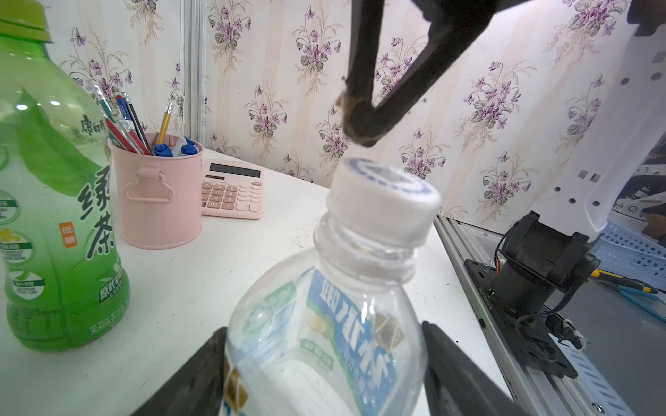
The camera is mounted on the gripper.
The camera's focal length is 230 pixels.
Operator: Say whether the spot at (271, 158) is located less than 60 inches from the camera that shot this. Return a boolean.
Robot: True
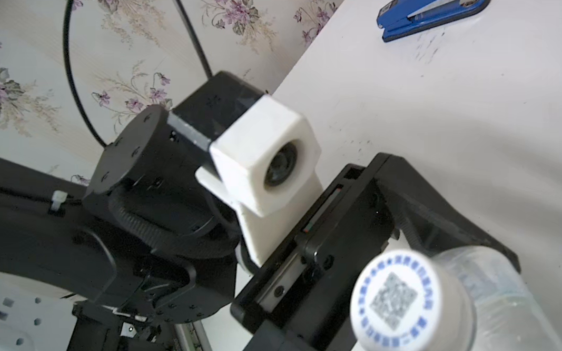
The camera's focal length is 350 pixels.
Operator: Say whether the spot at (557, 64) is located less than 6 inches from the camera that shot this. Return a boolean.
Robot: False
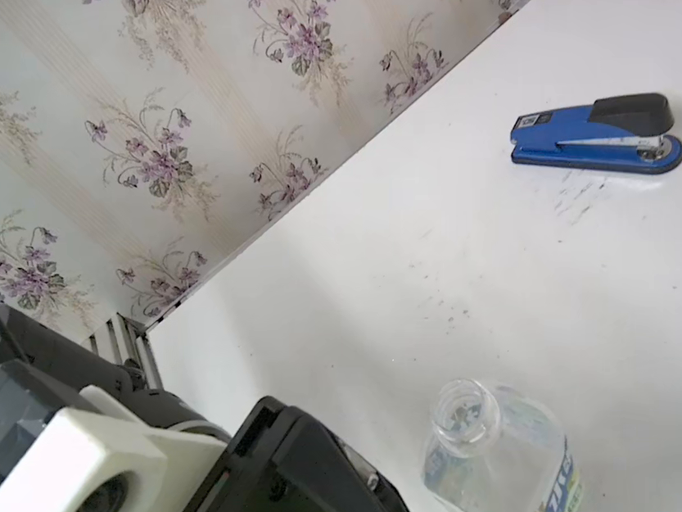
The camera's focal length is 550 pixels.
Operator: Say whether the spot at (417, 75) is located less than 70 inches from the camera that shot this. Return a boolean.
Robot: True
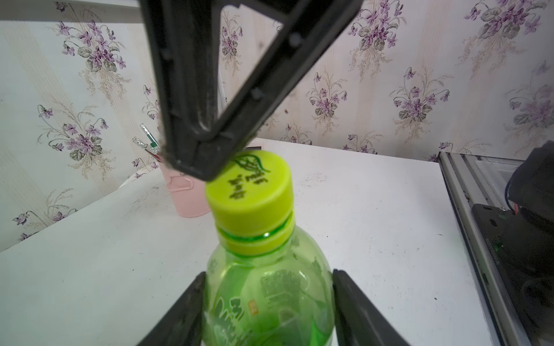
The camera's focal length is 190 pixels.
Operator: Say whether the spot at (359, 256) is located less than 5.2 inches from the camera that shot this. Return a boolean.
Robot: False
